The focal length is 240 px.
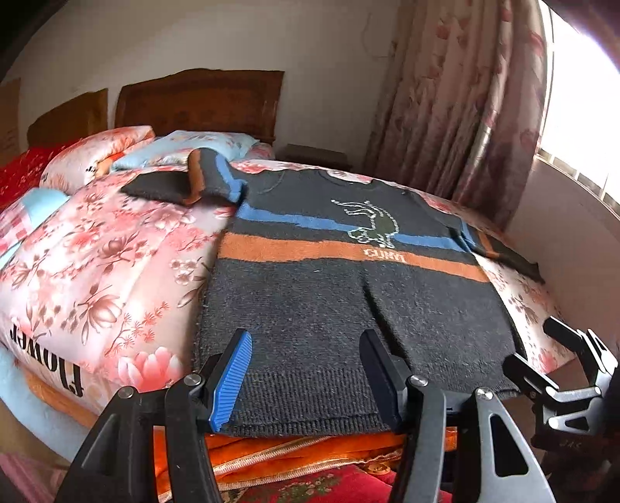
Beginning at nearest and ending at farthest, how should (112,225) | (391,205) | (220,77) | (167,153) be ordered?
(112,225)
(391,205)
(167,153)
(220,77)

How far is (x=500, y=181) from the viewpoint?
1.873 feet

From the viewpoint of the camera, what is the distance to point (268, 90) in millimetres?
1391

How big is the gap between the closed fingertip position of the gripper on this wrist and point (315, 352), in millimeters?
72

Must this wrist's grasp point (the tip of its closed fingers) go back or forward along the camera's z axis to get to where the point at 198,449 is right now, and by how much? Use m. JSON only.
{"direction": "back", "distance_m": 0.087}

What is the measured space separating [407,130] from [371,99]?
686 millimetres

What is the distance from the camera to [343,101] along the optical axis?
1.497 meters

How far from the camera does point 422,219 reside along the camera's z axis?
0.440m

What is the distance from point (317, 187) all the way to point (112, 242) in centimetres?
38.3

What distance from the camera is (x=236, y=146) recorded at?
1167 millimetres

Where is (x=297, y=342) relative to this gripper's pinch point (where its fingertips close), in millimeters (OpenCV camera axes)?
(-7, 28, 67)

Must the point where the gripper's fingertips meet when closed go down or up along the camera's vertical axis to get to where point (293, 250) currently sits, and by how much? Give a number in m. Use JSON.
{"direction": "up", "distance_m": 0.058}

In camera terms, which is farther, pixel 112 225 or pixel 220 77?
pixel 220 77

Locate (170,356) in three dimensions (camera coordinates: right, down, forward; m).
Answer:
(-0.117, 0.075, 0.173)

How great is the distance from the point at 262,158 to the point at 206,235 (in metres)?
1.227

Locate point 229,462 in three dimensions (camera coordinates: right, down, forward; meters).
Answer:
(-0.065, 0.163, 0.145)

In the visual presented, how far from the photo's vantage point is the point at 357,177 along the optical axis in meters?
0.592

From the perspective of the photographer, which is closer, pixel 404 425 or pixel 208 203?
pixel 404 425

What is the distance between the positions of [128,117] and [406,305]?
2463mm

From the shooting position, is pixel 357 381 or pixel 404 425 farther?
pixel 357 381

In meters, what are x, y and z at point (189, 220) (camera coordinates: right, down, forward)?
(-0.173, -0.073, 0.319)

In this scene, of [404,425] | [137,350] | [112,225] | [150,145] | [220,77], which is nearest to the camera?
[404,425]

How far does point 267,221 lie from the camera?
1.084ft

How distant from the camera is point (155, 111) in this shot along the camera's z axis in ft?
4.503

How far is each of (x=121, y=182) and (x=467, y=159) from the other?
3.319 feet

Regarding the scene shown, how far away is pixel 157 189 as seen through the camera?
14.18 inches

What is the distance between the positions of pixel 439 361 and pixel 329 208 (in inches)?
11.48
